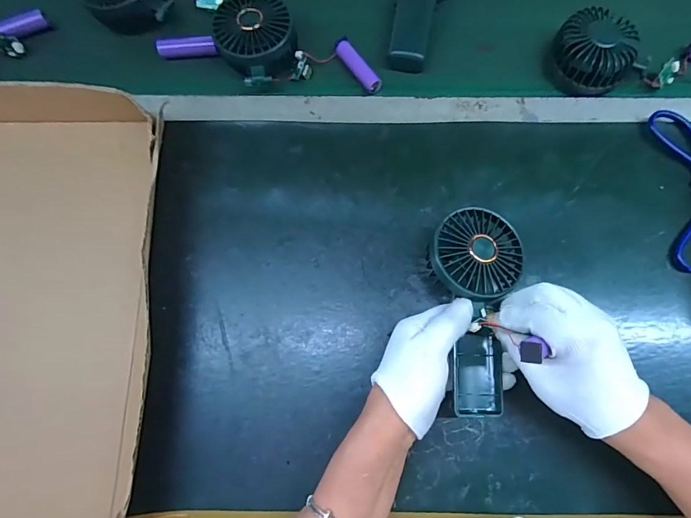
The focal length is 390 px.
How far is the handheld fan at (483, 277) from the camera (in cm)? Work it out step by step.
Edges: (475, 207), (475, 417)
Real size ≈ 18.7 cm
Apparent size = 417 - 207 = 210 px
Depth = focal length * real size / apparent size = 390 * 18.7 / 210 = 34.7 cm
